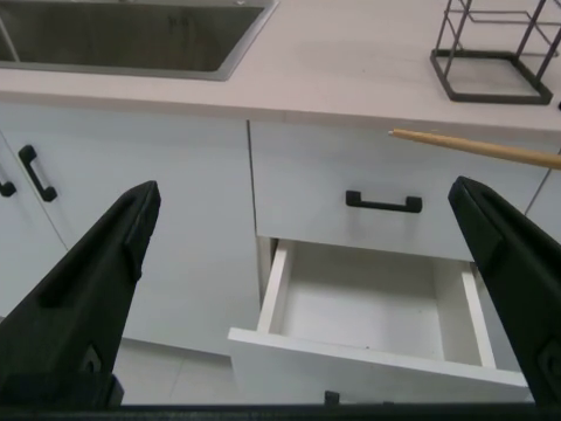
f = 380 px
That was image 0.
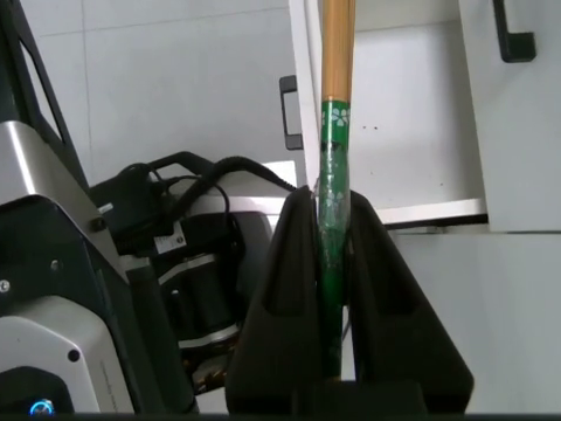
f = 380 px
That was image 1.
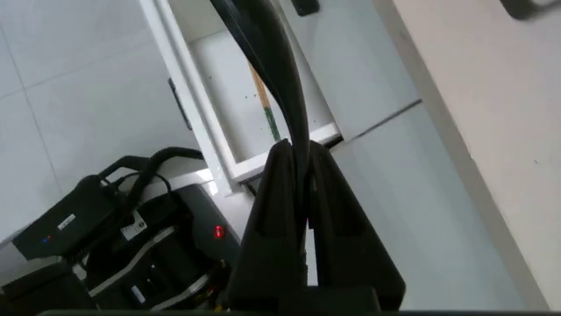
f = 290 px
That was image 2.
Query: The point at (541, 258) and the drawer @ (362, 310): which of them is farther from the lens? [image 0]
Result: The drawer @ (362, 310) is more distant.
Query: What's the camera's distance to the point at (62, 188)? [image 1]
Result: 24.9 centimeters, roughly.
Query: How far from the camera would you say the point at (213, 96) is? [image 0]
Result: That's 47.9 centimeters.
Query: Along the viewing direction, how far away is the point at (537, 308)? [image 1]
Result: 30.4 centimeters or so.
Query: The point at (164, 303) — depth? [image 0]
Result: The point at (164, 303) sits about 79.8 centimeters away.
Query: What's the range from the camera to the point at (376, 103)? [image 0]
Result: About 45.9 centimeters.
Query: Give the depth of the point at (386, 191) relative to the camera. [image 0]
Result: I'd estimate 52.2 centimeters.
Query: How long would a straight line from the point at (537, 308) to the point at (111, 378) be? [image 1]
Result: It's about 32.8 centimeters.
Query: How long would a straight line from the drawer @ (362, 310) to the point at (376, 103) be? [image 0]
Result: Just about 40.5 centimeters.
